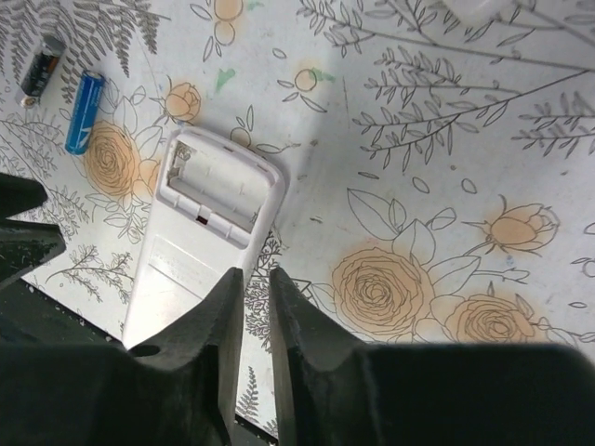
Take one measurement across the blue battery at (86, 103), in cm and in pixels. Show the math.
True size: about 4.2 cm
Edges: (74, 153), (94, 71)
Apparent size = sqrt((94 - 74)^2 + (153 - 71)^2) = 84 px
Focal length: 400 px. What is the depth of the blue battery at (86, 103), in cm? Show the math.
Depth = focal length * true size / apparent size = 400 * 4.2 / 84 = 20.0 cm
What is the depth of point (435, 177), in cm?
14.1
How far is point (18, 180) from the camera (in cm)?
18.1
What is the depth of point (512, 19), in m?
0.118
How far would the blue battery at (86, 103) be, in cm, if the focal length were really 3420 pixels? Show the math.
Depth = focal length * true size / apparent size = 3420 * 4.2 / 84 = 171.0 cm
